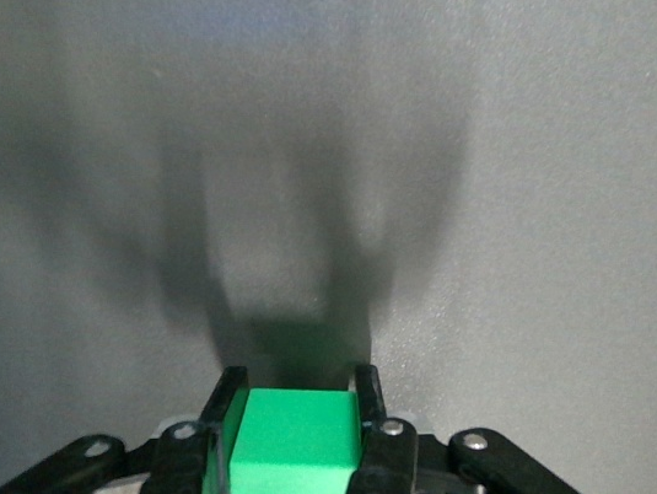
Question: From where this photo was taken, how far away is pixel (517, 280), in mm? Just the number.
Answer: 158

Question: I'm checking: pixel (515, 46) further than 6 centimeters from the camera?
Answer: Yep.

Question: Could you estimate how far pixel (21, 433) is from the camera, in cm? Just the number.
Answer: 18.5

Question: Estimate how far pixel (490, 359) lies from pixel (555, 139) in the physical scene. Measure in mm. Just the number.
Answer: 78

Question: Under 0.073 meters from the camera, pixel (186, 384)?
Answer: Nope.

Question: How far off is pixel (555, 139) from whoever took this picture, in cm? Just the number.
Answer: 14.0

